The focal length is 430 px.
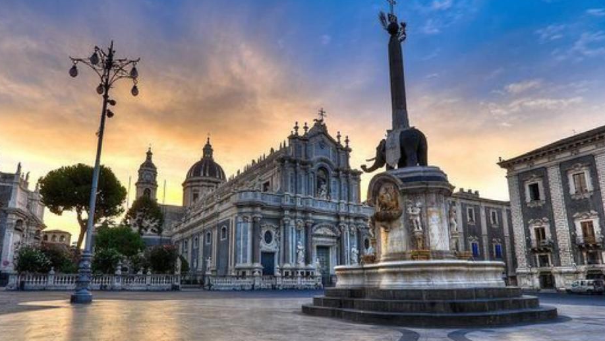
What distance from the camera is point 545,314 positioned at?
1004 centimetres

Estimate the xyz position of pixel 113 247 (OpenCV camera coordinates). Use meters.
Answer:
(-19.36, 7.81, 43.34)

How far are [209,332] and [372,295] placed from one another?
4786 mm

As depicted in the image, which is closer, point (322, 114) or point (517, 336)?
point (517, 336)

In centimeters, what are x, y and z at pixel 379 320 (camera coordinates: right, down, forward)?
(171, 336, 954)

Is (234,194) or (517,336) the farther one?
(234,194)

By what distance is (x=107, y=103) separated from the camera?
1670cm

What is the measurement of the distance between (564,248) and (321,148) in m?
24.9

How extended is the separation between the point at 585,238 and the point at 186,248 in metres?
45.4

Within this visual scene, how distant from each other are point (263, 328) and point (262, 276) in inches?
1156

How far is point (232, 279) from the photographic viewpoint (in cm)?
3512

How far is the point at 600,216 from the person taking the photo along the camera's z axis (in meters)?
29.9

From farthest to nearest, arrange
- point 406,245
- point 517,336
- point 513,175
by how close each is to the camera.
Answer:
point 513,175, point 406,245, point 517,336

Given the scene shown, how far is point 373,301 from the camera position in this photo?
10400mm

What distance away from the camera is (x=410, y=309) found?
9.70 m

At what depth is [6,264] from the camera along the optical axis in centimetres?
5277

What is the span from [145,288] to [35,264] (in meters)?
7.70

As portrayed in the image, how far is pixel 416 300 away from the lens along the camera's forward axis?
32.8ft

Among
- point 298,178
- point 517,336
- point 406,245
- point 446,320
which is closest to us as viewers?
point 517,336

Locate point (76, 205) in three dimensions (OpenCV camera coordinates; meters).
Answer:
(-23.48, 3.62, 43.96)

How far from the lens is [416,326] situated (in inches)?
358

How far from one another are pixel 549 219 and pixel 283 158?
24.5 m

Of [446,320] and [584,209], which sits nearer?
[446,320]
